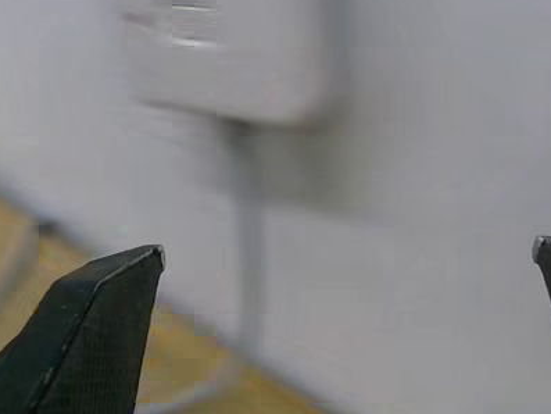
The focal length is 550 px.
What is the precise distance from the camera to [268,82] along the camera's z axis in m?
0.17

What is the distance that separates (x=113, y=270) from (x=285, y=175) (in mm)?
132

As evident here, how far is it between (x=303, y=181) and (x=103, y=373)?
0.459 feet

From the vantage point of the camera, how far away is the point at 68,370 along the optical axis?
0.219 feet

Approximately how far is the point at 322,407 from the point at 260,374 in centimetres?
3.8

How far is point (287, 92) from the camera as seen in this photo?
17.5 cm

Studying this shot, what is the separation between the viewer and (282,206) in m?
0.22

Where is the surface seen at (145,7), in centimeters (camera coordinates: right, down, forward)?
(-4.2, -6.4, 17.6)

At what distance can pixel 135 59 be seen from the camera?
0.19 meters

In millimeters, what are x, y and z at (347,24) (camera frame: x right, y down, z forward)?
(22, -56, 166)

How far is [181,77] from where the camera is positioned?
183 millimetres

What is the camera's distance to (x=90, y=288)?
7.8 cm

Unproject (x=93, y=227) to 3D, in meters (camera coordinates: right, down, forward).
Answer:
(-0.114, 0.013, 0.345)

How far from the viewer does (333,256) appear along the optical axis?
0.22 metres

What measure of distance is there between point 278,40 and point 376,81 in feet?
0.11

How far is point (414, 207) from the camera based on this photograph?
18.4 cm
